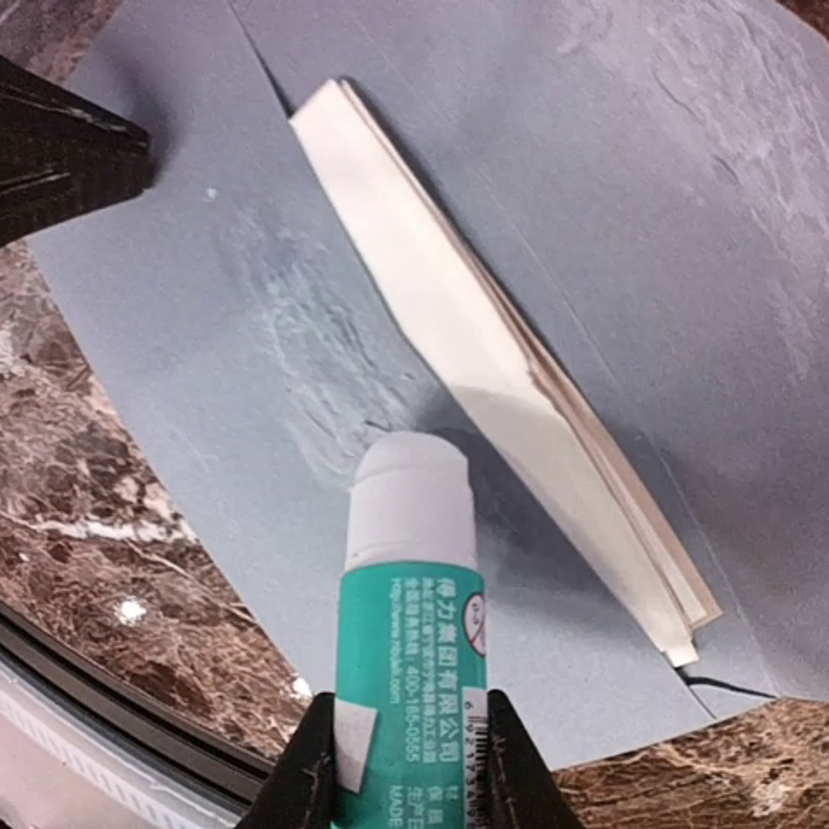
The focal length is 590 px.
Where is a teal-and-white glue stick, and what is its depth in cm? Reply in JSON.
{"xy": [410, 686], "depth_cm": 7.4}
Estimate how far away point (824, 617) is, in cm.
9.7
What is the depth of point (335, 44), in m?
0.096
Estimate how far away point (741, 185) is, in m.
0.081
